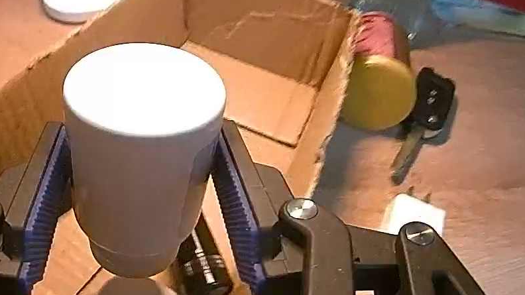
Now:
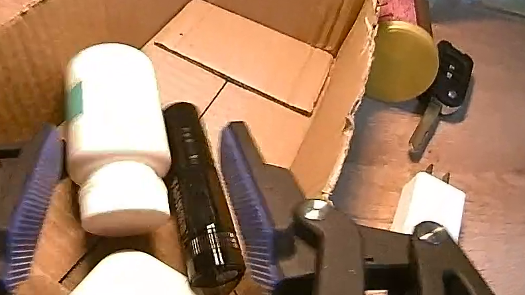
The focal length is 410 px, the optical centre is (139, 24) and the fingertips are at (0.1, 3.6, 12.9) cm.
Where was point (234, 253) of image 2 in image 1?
[222, 273]
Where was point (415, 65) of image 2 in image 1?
[393, 96]
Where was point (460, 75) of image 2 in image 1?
[441, 99]
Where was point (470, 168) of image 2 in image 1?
[452, 186]
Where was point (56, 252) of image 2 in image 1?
[65, 276]
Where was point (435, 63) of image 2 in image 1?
[412, 92]
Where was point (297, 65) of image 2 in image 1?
[283, 101]
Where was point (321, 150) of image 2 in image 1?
[301, 179]
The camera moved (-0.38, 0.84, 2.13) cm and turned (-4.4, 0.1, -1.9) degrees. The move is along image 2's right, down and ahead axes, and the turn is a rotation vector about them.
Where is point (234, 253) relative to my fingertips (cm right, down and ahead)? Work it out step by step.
Same point in image 1: (222, 273)
Lens distortion: noticeable, but triangulation still works here
With the camera's turn undone = (222, 273) rotated by (4.4, -0.1, 1.9) degrees = (210, 234)
Shift in x = 210 - 234 = -24 px
Pixels from centre = 210 - 139 = 71 px
Depth = (focal length * move right - pixels from centre * move ahead) / shift = (410 * (-0.38) - 71 * 2.13) / (-24) = (-155.8 - 151.23) / (-24) = -307.03 / (-24) = 12.8 cm
Right of the camera ~ 3.4 cm
Down from the camera ~ 8.3 cm
Offset = (right, down, depth) - fingertips = (3.4, 8.3, 12.8) - (0.1, 3.6, 12.9) = (3.3, 4.7, -0.1) cm
Would the fingertips close on that exact spot? no
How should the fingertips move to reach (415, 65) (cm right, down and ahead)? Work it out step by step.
Same point in image 1: (393, 96)
Lens distortion: too large to triangulate
Depth ~ 19.4 cm
Right of the camera ~ 15.8 cm
Down from the camera ~ 2.4 cm
Offset = (right, down, depth) - fingertips = (15.8, 2.4, 19.4) - (0.1, 3.6, 12.9) = (15.7, -1.2, 6.5) cm
Would the fingertips close on that exact spot? no
